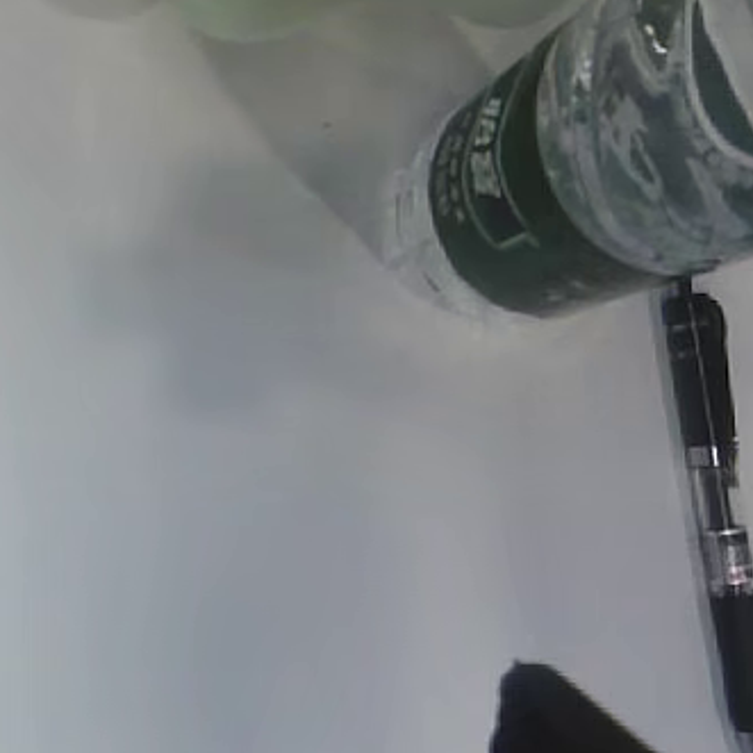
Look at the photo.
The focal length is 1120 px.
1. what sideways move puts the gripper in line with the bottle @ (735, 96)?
76 mm to the right
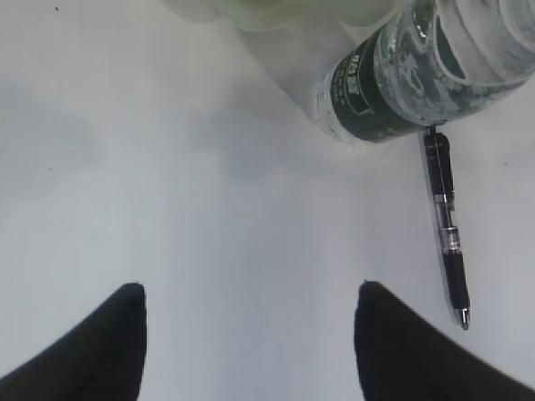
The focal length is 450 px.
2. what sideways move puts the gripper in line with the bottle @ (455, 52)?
77 mm to the right
